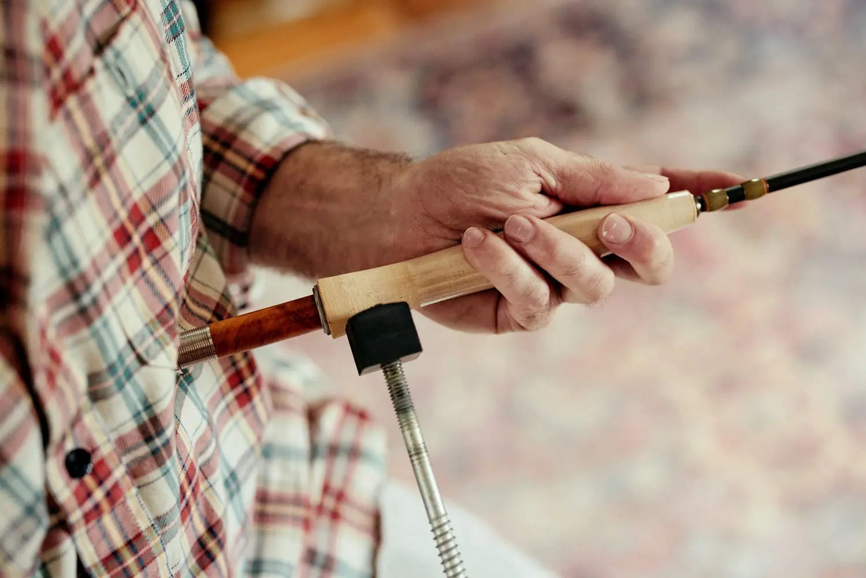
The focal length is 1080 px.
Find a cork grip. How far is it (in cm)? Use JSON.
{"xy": [460, 271], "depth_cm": 48.2}
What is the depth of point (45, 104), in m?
0.41
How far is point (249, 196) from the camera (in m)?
0.56
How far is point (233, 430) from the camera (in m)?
0.51
